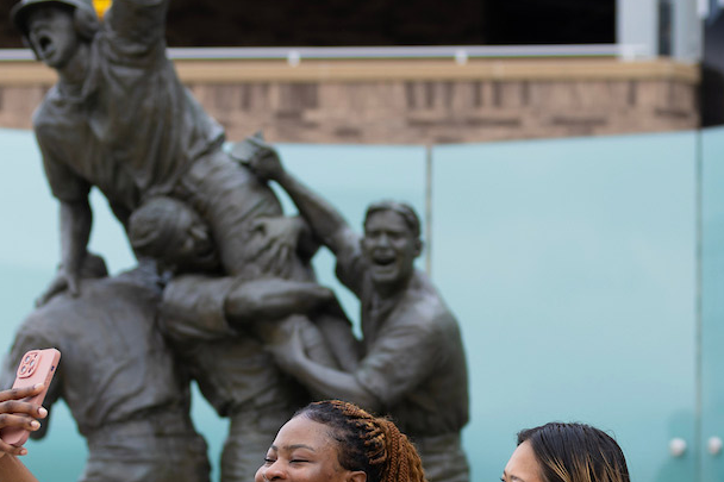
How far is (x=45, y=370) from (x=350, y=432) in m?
0.53

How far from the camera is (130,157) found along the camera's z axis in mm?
5378

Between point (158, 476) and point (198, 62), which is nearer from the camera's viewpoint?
point (158, 476)

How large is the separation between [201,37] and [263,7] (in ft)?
3.05

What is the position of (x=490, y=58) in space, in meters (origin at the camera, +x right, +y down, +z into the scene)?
(1.13, -1.61, 12.76)

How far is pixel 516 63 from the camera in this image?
1259 cm

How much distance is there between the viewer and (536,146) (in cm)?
944

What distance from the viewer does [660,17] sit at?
47.7 ft

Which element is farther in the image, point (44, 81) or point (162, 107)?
point (44, 81)

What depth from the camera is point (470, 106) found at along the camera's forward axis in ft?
41.3

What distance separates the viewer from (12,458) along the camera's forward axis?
6.99 ft

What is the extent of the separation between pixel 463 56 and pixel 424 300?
301 inches

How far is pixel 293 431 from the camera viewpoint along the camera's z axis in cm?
235

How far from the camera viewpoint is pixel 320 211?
5487 mm

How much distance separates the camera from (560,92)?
12.5 metres

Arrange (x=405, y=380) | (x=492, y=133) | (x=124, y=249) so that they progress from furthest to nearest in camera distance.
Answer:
(x=492, y=133) → (x=124, y=249) → (x=405, y=380)

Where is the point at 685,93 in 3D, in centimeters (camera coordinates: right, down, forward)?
(278, -127, 1247)

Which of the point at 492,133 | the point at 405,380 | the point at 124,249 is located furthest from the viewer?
the point at 492,133

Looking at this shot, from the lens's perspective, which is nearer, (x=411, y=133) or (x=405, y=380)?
(x=405, y=380)

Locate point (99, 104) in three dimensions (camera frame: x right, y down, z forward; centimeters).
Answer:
(-97, -51, 532)

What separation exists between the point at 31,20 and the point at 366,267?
4.98ft

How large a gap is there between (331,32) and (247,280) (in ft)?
47.6

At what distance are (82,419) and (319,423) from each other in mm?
3132
